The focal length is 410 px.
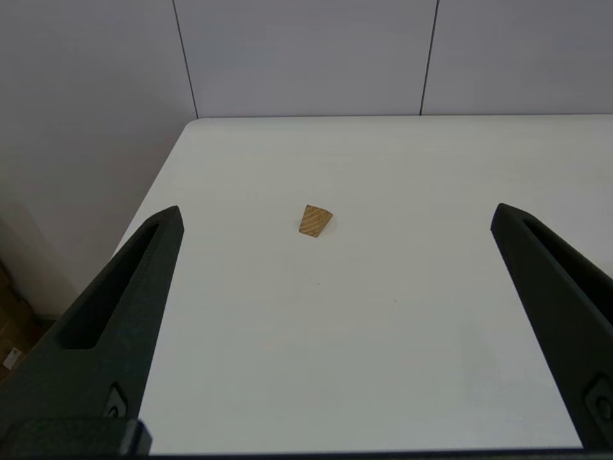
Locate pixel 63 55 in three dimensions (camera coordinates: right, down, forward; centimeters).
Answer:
(-40.0, -28.6, 68.2)

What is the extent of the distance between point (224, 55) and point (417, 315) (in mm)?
519

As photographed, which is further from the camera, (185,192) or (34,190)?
(34,190)

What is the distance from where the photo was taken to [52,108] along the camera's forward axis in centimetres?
74.4

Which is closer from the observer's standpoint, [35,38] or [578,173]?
[578,173]

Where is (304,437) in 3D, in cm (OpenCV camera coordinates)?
(-0.2, 15.9, 31.0)

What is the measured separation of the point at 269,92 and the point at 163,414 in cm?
54.6

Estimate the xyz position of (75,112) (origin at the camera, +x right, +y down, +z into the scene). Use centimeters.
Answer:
(-41.6, -21.2, 74.7)

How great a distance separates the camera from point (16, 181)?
85.3cm

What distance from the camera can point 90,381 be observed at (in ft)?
0.222

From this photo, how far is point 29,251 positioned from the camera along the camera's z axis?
1065 mm

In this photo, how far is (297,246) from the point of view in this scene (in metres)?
0.476

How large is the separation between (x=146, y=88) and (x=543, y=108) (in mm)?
693

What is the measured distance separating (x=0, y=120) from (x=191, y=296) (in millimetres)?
619

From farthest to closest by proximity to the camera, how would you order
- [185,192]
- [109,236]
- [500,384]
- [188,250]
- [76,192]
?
1. [109,236]
2. [76,192]
3. [185,192]
4. [188,250]
5. [500,384]

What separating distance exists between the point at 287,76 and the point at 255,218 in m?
0.301

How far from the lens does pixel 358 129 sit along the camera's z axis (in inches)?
27.44

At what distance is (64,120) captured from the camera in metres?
0.759

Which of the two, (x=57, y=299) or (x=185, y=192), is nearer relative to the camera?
(x=185, y=192)

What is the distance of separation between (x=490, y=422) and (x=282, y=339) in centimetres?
18.5

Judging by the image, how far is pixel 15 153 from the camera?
31.80 inches

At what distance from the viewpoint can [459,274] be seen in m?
0.436

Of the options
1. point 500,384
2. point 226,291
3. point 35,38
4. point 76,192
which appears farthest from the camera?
point 76,192
